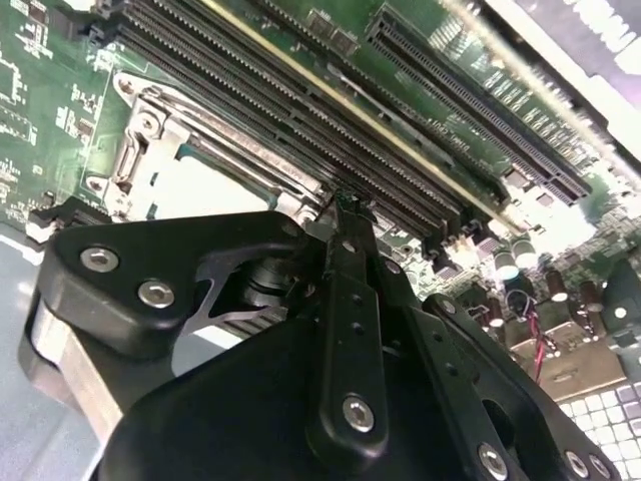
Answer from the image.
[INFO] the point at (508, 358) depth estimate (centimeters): 10.4
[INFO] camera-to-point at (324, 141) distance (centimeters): 14.1
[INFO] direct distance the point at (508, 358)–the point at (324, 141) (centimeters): 8.9
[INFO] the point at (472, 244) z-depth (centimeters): 14.4
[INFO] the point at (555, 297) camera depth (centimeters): 16.1
